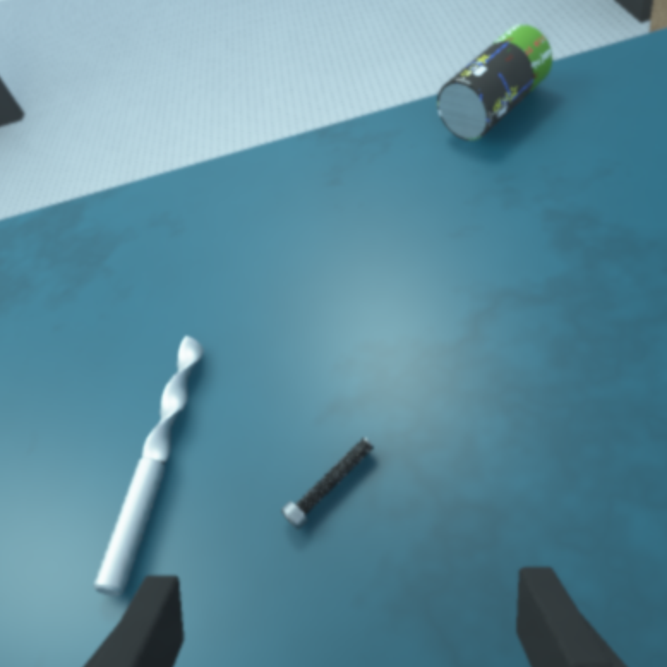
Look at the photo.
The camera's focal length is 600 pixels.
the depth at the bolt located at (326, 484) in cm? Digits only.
20.3
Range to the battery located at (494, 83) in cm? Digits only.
30.9
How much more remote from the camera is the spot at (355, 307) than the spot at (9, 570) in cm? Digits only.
4.6
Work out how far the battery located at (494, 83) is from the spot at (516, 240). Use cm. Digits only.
9.4
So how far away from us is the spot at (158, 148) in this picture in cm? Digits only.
220.1
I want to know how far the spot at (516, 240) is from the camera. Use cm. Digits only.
26.9
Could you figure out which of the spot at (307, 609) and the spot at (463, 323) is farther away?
spot at (463, 323)
